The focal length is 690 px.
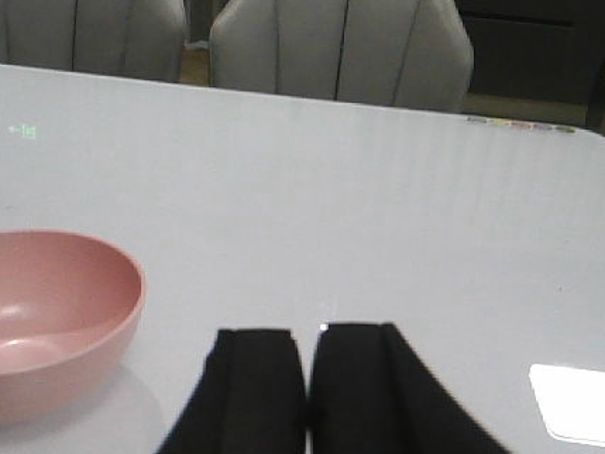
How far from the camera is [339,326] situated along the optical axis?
112 mm

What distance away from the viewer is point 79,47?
4.526 feet

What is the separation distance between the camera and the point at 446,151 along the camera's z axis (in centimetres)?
78.0

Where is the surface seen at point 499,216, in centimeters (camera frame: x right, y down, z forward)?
(18.1, -1.0, 64.2)

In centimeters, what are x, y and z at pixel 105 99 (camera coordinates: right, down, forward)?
(-23.7, -15.3, 82.5)

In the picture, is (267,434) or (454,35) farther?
(454,35)

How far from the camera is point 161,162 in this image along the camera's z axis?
67.4cm

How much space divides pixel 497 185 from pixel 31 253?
46.4cm

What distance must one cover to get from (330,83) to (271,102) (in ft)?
1.599

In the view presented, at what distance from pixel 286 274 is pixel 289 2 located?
2.962 ft

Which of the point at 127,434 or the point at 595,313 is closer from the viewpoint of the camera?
the point at 127,434

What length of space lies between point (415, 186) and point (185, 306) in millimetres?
303

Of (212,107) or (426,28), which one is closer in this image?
(212,107)

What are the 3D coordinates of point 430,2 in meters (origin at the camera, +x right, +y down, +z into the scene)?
(0.233, -0.409, 1.250)

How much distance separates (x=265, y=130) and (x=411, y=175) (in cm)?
18.0

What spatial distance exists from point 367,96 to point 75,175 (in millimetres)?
799

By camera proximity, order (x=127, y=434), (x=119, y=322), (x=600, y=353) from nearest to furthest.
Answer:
(x=127, y=434), (x=119, y=322), (x=600, y=353)

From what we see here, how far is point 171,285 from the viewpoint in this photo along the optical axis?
48.6cm

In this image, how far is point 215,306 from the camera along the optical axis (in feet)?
1.537

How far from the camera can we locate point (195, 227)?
0.565 metres

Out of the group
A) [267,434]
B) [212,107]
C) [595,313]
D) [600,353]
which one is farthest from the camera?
[212,107]

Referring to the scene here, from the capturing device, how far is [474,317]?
0.490 metres

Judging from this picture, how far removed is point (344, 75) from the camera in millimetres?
1335
